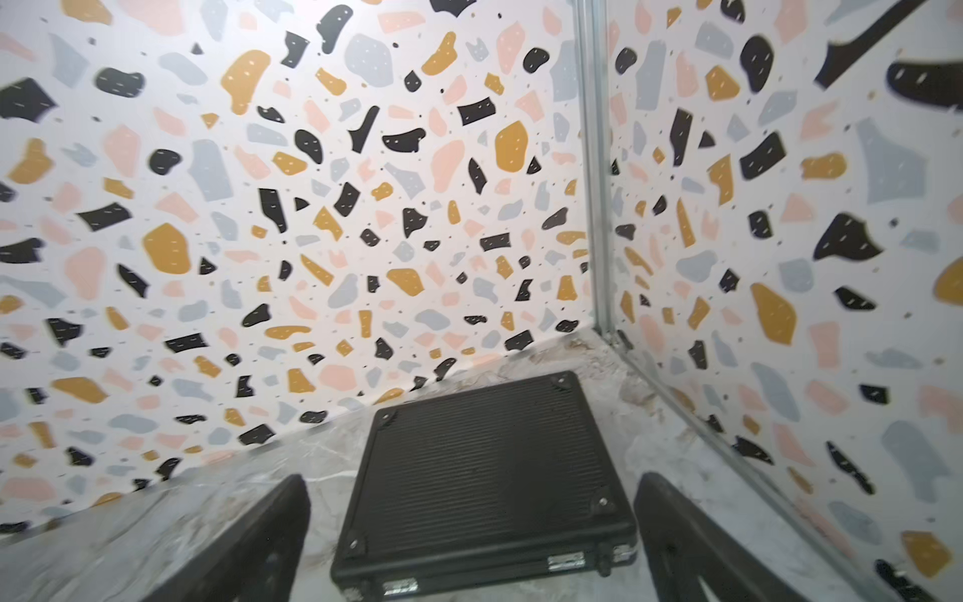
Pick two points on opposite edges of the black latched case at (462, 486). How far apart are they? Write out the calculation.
Actual span: about 28.4 cm
Opposite edges: (351, 499), (614, 470)
Span in pixels = sqrt((614 - 351)^2 + (499 - 470)^2) = 265 px
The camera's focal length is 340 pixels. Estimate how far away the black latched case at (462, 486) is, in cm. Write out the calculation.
Depth = focal length * actual span / span in pixels = 340 * 28.4 / 265 = 36.4 cm
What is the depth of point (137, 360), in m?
0.508
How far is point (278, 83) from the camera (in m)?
0.419
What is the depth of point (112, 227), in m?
0.438
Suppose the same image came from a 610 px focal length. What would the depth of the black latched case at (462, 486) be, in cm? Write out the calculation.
Depth = focal length * actual span / span in pixels = 610 * 28.4 / 265 = 65.4 cm
